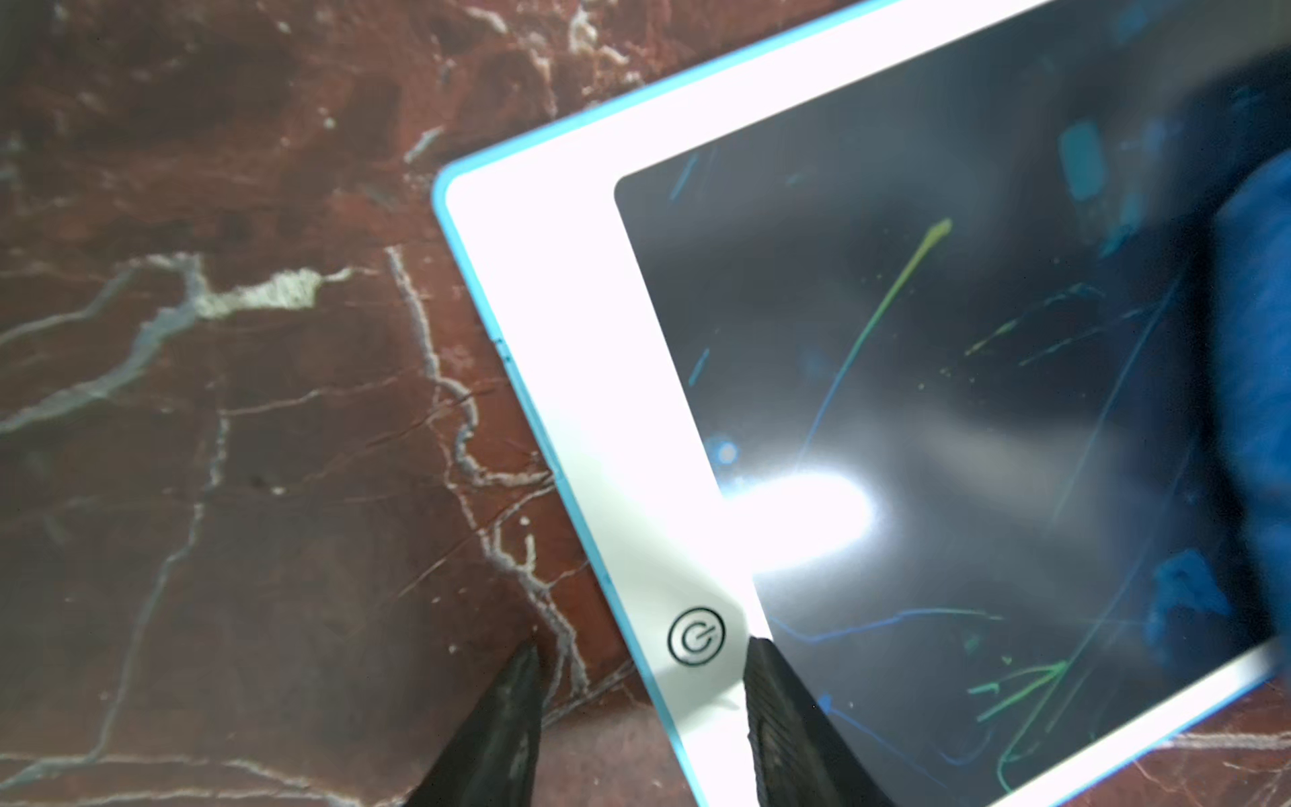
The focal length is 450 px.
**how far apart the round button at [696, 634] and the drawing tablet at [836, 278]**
7.7cm.

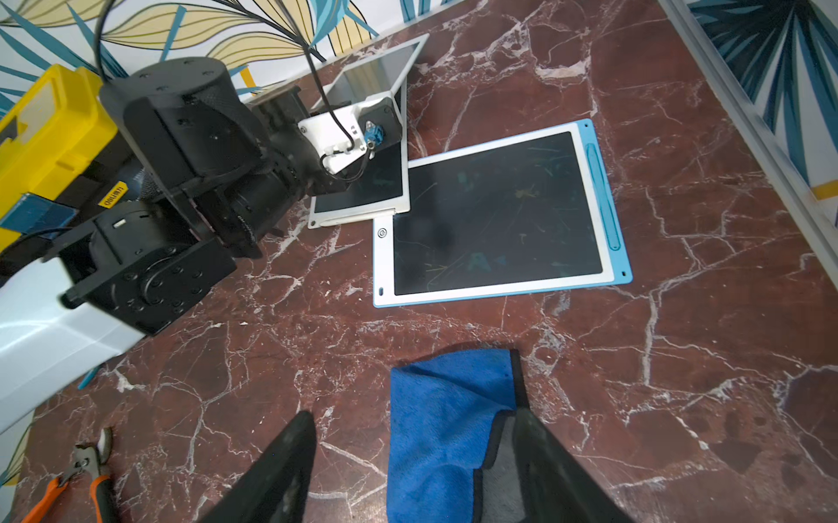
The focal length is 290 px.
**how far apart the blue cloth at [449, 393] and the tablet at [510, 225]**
19.0cm.

